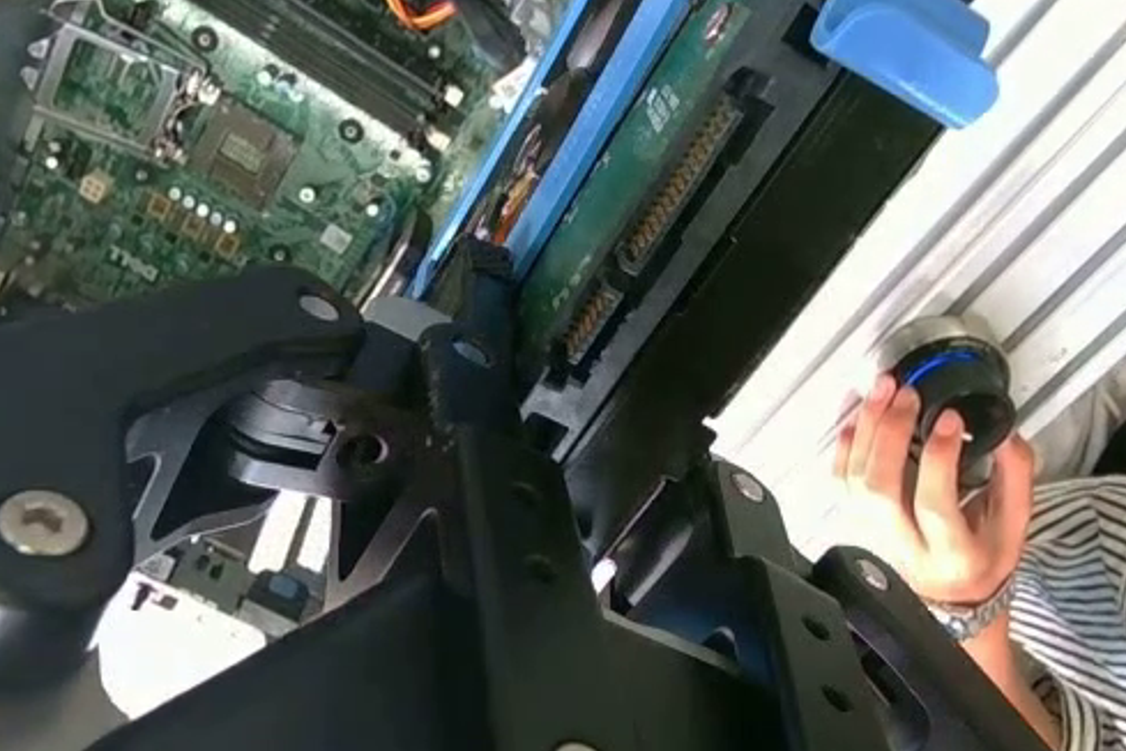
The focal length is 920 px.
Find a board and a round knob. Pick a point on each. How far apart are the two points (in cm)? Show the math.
Board: pixel (231, 123), depth ~ 42.4 cm
Round knob: pixel (954, 392), depth ~ 45.4 cm
Gap across the image ~ 37.4 cm
Depth gap = 45.4 - 42.4 = 3.0 cm
Distance = sqrt(gap across the image**2 + depth gap**2) = sqrt(37.4**2 + 3.0**2) = 37.5 cm
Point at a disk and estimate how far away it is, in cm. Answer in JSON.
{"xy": [655, 183], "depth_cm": 11.9}
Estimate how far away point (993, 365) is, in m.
0.465
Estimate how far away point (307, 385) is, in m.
0.109
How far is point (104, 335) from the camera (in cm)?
8.8
